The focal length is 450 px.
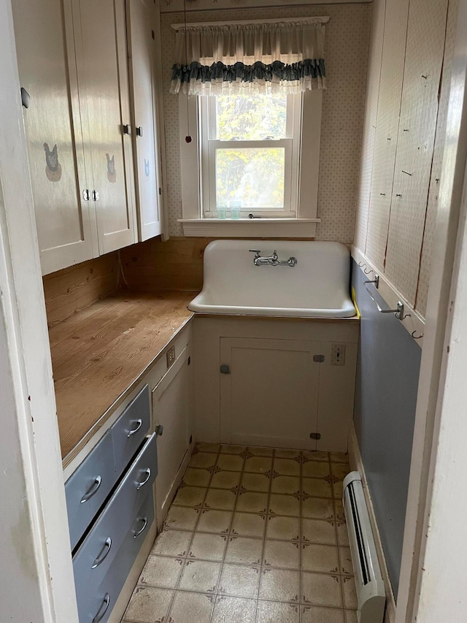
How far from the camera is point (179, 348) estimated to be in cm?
205

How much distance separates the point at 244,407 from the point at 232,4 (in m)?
2.11

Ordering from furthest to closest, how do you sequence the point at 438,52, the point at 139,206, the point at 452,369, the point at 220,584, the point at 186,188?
the point at 186,188, the point at 139,206, the point at 220,584, the point at 438,52, the point at 452,369

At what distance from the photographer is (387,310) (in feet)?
4.73

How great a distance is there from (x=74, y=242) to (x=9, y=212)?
99cm

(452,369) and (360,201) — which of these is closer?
(452,369)

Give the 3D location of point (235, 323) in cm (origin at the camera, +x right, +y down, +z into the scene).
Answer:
(1, 6, 228)

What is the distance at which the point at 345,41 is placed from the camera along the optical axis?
7.68 feet

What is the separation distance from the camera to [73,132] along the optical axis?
4.83 feet

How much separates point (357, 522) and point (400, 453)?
0.56 meters

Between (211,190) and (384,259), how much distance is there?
1.39 metres

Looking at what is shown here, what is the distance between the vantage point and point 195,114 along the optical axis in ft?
8.32

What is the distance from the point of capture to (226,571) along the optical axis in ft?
5.42

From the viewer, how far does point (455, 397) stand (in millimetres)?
615

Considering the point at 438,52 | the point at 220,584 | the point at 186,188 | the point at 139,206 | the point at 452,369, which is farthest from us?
the point at 186,188

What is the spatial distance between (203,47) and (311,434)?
214 cm

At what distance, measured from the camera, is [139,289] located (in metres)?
2.82

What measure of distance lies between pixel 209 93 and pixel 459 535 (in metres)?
2.40

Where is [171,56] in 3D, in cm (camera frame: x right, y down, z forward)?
(-34, -139, 247)

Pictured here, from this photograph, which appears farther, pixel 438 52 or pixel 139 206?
pixel 139 206

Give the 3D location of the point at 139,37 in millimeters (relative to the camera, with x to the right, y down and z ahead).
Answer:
(-441, -1277, 2107)

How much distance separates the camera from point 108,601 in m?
1.28
